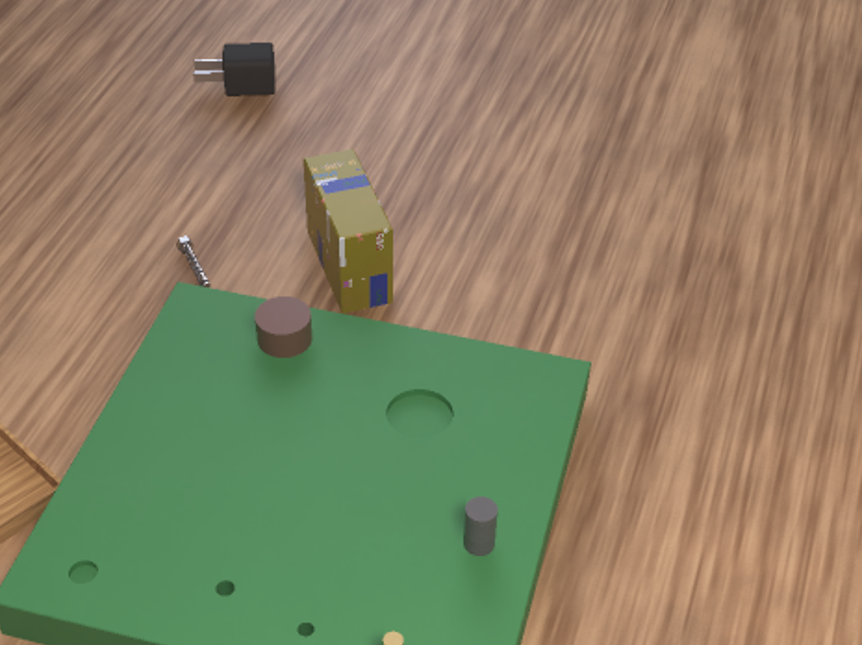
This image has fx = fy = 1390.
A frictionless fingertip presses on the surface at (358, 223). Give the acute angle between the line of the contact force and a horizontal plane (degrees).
89
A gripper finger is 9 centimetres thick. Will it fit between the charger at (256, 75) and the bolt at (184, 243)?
Yes.
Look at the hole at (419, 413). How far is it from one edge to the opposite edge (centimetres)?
3
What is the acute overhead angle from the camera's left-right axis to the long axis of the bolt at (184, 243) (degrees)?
66
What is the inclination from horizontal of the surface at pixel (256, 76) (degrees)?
89
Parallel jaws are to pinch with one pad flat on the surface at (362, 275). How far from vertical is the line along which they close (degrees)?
90
